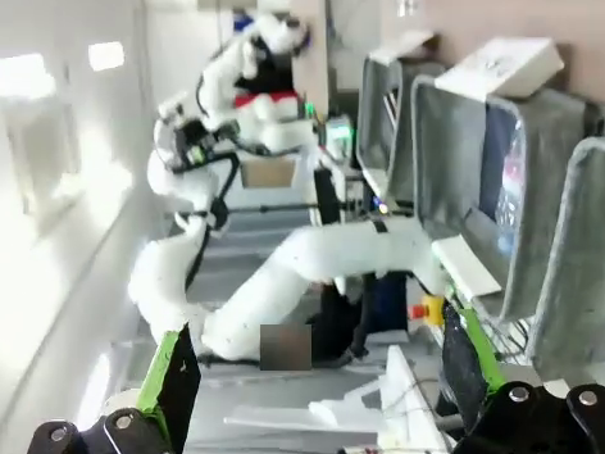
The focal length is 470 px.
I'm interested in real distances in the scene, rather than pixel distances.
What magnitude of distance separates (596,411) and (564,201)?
0.772 ft

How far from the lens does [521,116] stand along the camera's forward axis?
1.072ft

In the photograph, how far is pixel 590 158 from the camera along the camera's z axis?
25.8 centimetres

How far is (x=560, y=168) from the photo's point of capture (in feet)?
1.090

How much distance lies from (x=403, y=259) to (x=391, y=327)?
0.501 meters

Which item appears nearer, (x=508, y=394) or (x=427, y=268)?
(x=508, y=394)

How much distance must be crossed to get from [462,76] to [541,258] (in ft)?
0.640

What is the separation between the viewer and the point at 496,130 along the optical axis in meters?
0.535

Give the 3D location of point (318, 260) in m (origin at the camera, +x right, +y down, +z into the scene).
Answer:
(0.032, 0.068, 0.933)

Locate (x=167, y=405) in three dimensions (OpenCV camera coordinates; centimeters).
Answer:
(-3.4, 4.5, 10.8)

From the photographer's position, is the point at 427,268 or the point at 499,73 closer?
the point at 499,73

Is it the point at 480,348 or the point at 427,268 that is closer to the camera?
the point at 480,348

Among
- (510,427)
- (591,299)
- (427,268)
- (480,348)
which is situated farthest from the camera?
(427,268)

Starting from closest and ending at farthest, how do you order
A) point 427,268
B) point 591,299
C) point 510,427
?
1. point 510,427
2. point 591,299
3. point 427,268

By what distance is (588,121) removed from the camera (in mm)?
333

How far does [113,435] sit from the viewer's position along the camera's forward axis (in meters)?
0.087

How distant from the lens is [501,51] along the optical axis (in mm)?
423

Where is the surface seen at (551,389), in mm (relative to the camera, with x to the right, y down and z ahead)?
(192, 124, 309)

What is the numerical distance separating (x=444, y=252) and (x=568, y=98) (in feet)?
0.770

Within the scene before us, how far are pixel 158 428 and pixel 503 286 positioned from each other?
1.369 feet

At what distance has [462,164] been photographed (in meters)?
0.605

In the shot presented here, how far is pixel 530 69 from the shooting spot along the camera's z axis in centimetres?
36.7

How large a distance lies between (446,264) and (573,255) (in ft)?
0.723
